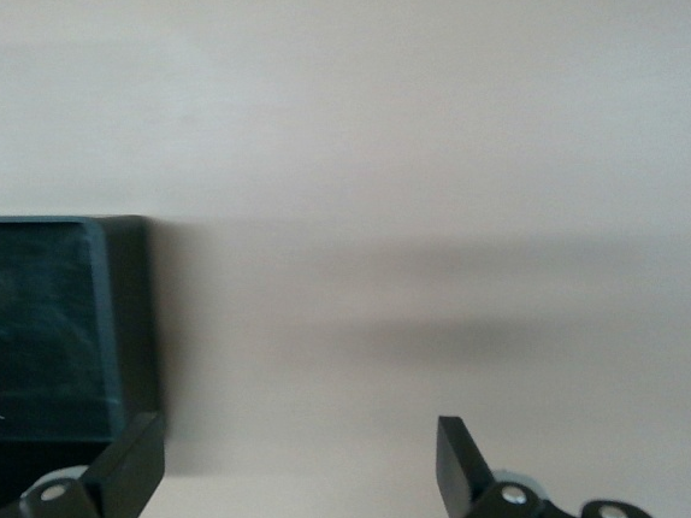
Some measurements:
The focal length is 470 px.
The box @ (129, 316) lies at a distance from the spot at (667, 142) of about 0.473 m.
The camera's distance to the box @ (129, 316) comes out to 0.381 m.
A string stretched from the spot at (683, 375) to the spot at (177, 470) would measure 0.490 m.
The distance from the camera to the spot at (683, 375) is 0.429 m.
